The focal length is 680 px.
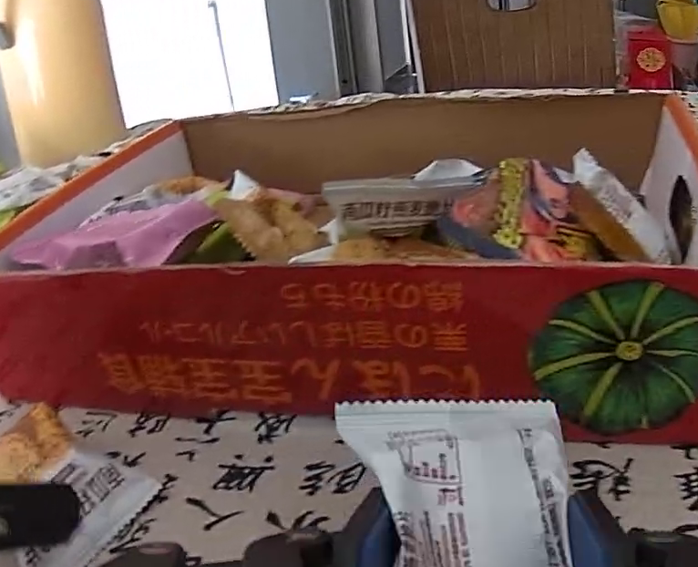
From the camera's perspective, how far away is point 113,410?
0.932ft

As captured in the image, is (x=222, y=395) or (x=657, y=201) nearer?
(x=222, y=395)

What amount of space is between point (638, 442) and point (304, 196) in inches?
11.46

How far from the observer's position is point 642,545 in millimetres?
88

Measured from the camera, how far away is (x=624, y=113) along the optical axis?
36.8cm

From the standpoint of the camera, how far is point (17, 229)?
0.323 m

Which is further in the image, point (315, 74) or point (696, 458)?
point (315, 74)

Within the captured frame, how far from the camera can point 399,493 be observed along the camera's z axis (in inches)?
5.13

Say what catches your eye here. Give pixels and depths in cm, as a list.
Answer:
- white snack packet (464,527): 12.2 cm
- red box (336,345): 22.4 cm

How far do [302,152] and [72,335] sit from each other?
22.8cm

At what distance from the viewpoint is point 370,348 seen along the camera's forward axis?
22.1cm

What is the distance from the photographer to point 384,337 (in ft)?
0.713

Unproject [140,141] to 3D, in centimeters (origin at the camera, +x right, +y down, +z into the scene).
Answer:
(-13.8, -9.3, 42.4)

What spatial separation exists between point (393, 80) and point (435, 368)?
447.8cm

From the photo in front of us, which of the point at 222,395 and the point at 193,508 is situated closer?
the point at 193,508

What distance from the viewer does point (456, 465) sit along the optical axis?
0.134 m

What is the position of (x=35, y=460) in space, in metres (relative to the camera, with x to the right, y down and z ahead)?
(-0.119, 0.061, 0.227)

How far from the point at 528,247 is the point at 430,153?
207 mm
